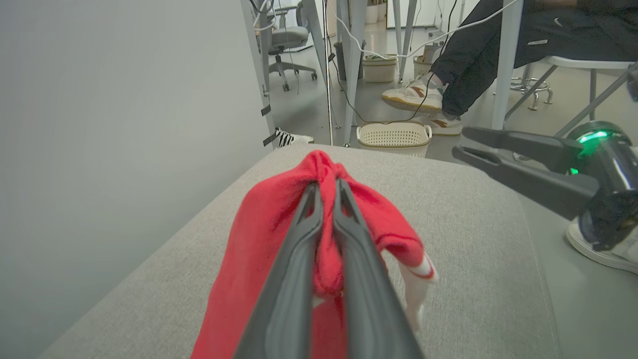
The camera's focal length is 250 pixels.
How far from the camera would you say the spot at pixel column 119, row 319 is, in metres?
~0.259 m

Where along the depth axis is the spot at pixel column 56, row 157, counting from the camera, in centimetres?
~35.9 cm

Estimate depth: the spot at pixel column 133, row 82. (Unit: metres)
~0.424 m

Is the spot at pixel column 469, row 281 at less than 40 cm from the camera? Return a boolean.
True

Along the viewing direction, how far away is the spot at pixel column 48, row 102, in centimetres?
~33.4 cm

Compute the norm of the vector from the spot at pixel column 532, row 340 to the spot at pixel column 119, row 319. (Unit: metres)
~0.440 m

